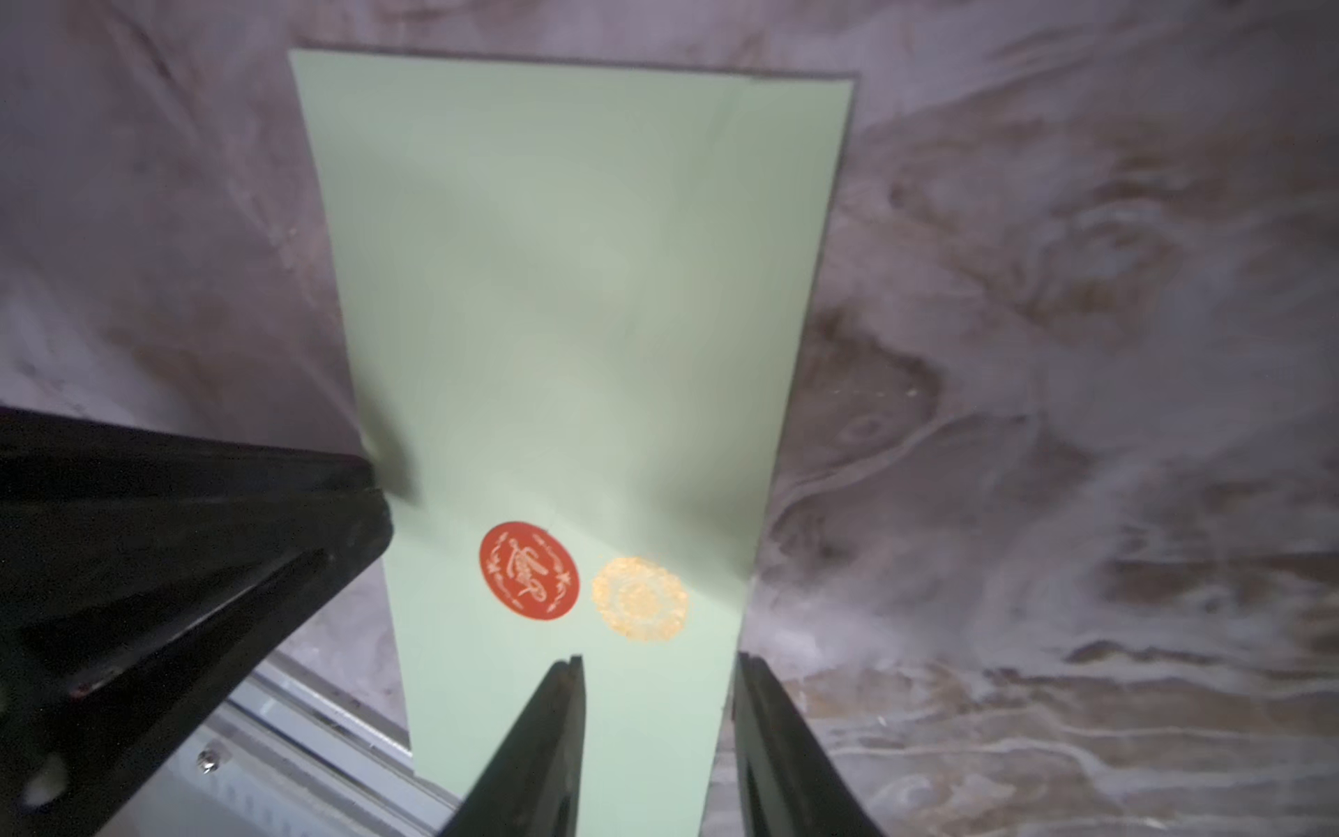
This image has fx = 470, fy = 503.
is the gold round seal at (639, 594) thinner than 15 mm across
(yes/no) no
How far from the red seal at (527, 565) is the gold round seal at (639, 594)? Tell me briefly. About 33 mm apart.
